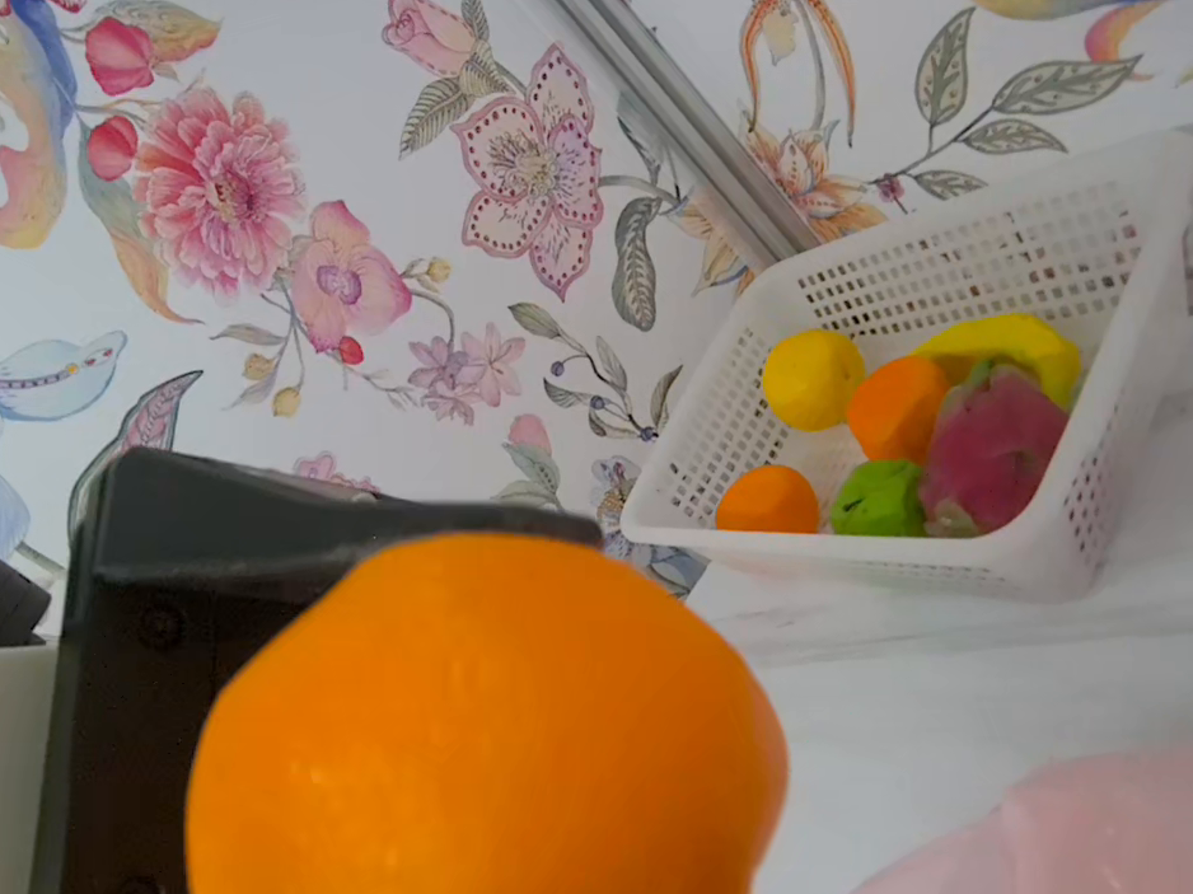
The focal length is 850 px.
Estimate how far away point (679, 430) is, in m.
0.696
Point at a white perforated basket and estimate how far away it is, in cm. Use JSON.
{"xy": [1061, 243], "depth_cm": 53.1}
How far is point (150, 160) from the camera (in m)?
0.605
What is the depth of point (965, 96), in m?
0.553
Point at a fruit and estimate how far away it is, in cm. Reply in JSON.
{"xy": [814, 370], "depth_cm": 65.5}
